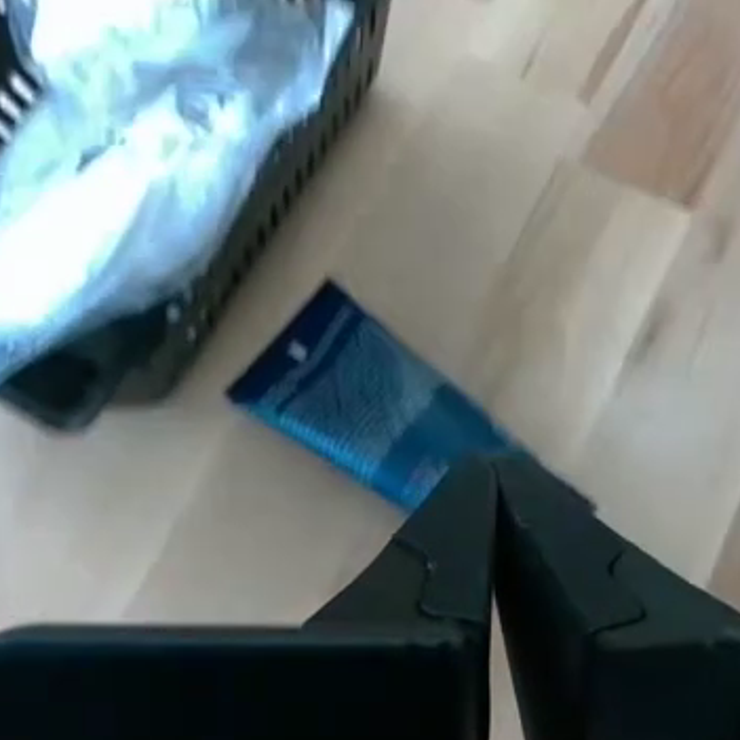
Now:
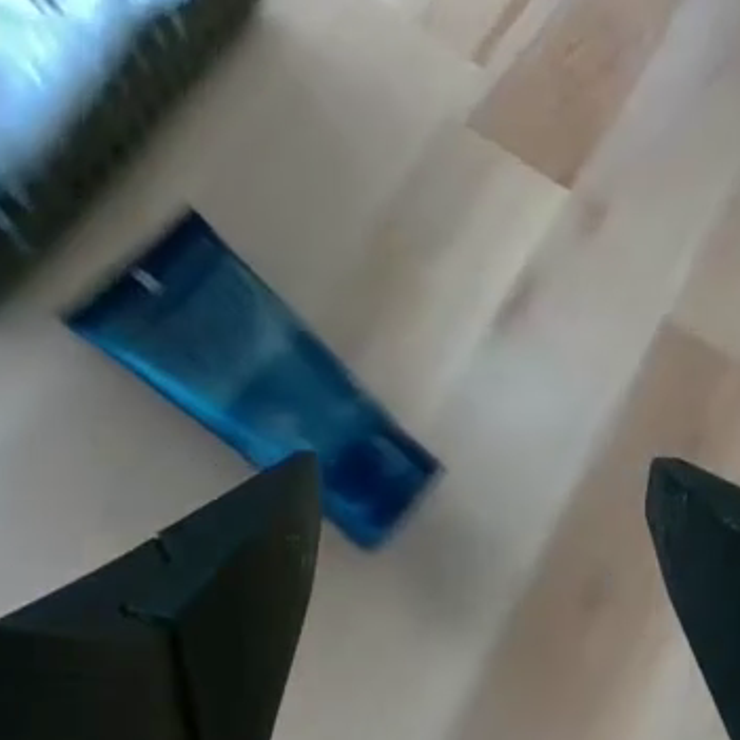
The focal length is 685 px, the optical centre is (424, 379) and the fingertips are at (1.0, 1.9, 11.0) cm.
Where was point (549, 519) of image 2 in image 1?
[715, 549]
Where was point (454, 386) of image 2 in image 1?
[596, 425]
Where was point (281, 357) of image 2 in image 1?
[425, 411]
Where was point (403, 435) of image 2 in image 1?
[553, 477]
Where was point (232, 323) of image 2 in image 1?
[378, 383]
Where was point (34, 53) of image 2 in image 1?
[198, 173]
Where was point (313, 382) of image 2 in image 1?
[459, 433]
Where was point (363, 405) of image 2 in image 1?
[512, 452]
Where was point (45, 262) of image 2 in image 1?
[207, 345]
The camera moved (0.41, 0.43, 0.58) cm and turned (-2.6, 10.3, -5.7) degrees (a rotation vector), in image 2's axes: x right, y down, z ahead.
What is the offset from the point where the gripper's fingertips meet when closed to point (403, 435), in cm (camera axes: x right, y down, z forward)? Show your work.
Match in image 1: (553, 477)
Lens distortion: small
Corrected for the turn = (553, 477) rotated by (2.6, -10.3, 5.7) degrees = (420, 450)
Shift in x = 420 - 403 = 17 px
Pixels from centre = 420 - 424 = -4 px
Depth = (focal length * move right - pixels from centre * move ahead) / shift = (685 * 0.41 - (-4) * 0.58) / 17 = (280.85 - (-2.32)) / 17 = 283.17 / 17 = 16.7 cm
Right of the camera = (x - centre x) * depth / focal length = (403 - 424) * 16.7 / 685 = -0.5 cm
Down from the camera = (y - centre y) * depth / focal length = (435 - 379) * 16.7 / 685 = 1.4 cm
From the fingertips = (right, down, depth) - fingertips = (-0.5, 1.4, 16.7) - (1.0, 1.9, 11.0) = (-1.5, -0.5, 5.7) cm
If I closed now, would that point be between the fingertips? no
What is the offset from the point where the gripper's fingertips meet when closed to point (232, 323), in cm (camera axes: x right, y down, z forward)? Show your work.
Match in image 1: (378, 383)
Lens distortion: small
Corrected for the turn = (378, 383) rotated by (2.6, -10.3, 5.7) degrees = (253, 341)
Shift in x = 253 - 232 = 21 px
Pixels from centre = 253 - 424 = -171 px
Depth = (focal length * move right - pixels from centre * move ahead) / shift = (685 * 0.41 - (-171) * 0.58) / 21 = (280.85 - (-99.18)) / 21 = 380.03 / 21 = 18.1 cm
Right of the camera = (x - centre x) * depth / focal length = (232 - 424) * 18.1 / 685 = -5.1 cm
Down from the camera = (y - centre y) * depth / focal length = (323 - 379) * 18.1 / 685 = -1.5 cm
From the fingertips = (right, down, depth) - fingertips = (-5.1, -1.5, 18.1) - (1.0, 1.9, 11.0) = (-6.1, -3.4, 7.1) cm
If I closed now, would that point be between the fingertips? no
